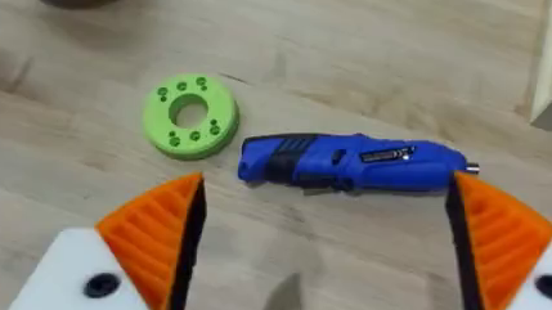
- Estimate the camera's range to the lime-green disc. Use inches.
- About 18.5 inches from the camera.
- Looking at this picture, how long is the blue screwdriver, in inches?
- I'd guess 8.5 inches.
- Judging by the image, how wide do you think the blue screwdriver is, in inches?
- roughly 2.0 inches
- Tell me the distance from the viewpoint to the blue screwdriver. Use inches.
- 16.1 inches, roughly.
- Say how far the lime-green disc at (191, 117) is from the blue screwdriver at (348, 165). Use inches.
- Looks like 6.7 inches.
